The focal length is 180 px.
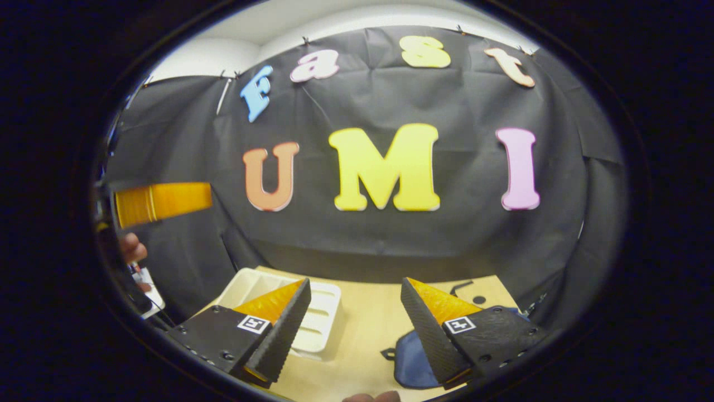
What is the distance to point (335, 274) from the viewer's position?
766 mm

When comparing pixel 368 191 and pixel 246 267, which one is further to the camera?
pixel 246 267

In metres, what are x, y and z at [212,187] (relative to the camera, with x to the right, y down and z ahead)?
(-0.716, -0.180, 0.718)

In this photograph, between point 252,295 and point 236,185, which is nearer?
point 252,295

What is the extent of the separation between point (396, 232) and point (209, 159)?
3.281 ft

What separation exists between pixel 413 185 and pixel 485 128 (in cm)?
33.8

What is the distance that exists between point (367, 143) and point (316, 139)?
198 millimetres

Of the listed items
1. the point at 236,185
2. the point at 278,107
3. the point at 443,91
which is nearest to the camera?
the point at 443,91

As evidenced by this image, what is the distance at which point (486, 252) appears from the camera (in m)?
0.546

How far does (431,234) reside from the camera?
57.6 cm

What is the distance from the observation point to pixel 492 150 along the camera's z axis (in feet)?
1.375

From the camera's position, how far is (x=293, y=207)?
0.712m

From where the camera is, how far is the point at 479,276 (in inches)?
23.96

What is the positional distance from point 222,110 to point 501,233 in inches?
57.65

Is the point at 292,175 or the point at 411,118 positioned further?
the point at 292,175

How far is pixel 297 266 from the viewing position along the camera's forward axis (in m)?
0.795

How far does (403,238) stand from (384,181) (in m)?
0.227

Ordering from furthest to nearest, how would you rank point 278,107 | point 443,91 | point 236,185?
1. point 236,185
2. point 278,107
3. point 443,91

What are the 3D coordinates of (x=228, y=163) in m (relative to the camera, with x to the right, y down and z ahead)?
(-0.612, -0.307, 0.712)

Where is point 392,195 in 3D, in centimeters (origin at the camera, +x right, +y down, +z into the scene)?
(12.5, -8.5, 58.4)

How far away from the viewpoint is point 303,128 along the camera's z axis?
1.997 ft

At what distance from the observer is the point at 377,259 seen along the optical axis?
2.193ft

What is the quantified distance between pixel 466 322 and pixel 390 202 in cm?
54.6
